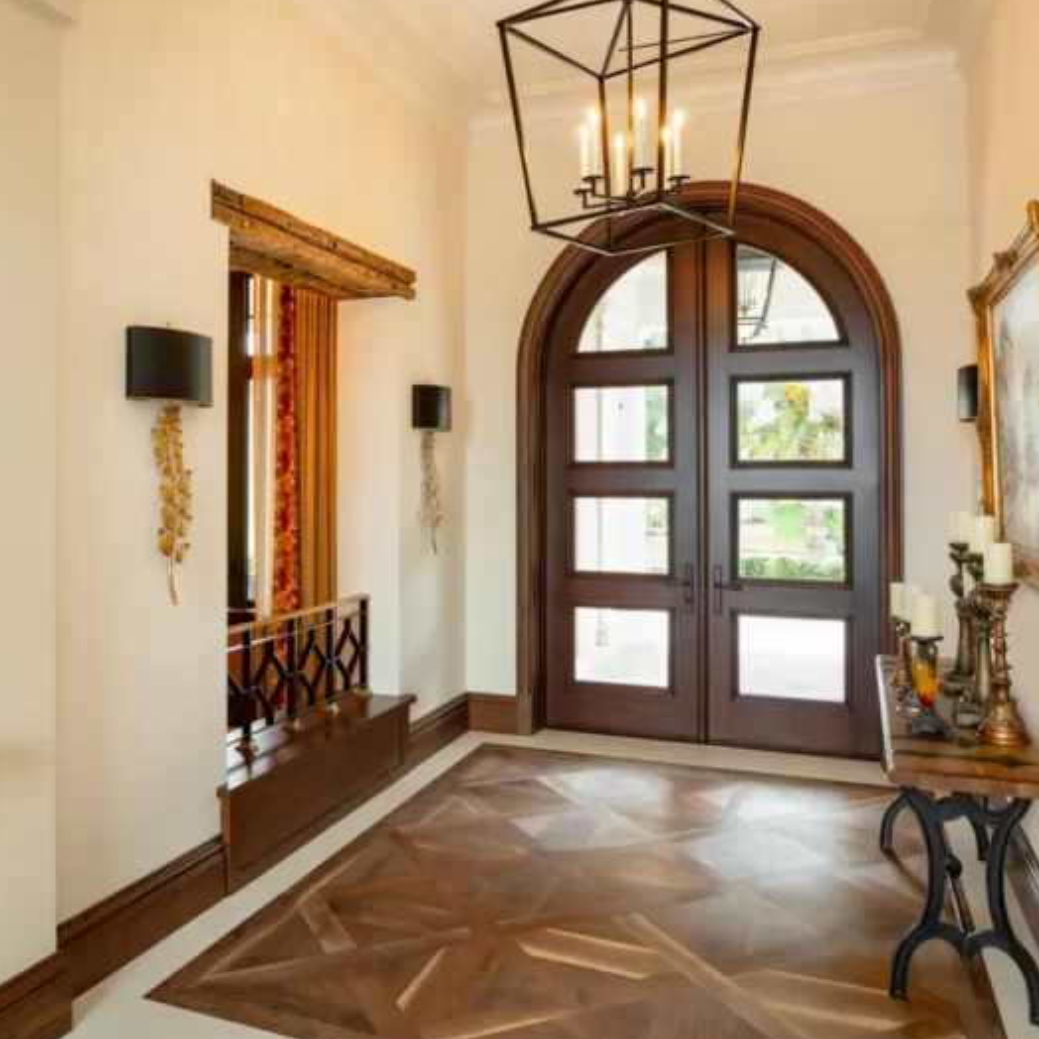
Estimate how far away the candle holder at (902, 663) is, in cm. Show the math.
Edge pixels: (897, 617), (904, 710)
True size: about 33.7 cm
Apparent size = sqrt((904 - 897)^2 + (710 - 617)^2) = 93 px
Focal length: about 990 px
Distance = focal length * true size / apparent size = 990 * 33.7 / 93 = 358.7 cm
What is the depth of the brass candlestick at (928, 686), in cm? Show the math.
Edge pixels: (929, 637), (928, 738)
True size: about 31.5 cm
Apparent size = sqrt((929 - 928)^2 + (738 - 637)^2) = 101 px
Distance = focal length * true size / apparent size = 990 * 31.5 / 101 = 308.8 cm
